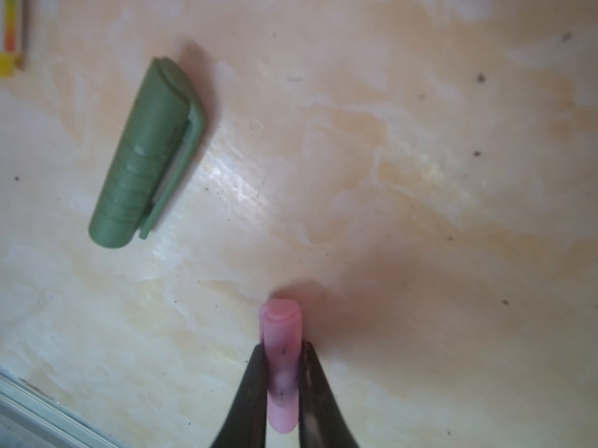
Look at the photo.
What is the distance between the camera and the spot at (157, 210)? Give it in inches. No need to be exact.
3 in.
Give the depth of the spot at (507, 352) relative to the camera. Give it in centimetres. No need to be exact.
9 cm.
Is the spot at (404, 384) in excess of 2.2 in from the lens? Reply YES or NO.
YES.
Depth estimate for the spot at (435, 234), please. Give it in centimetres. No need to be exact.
7 cm.
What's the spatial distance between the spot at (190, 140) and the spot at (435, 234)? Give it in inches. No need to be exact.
3 in.
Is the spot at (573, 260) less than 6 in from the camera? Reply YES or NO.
YES.
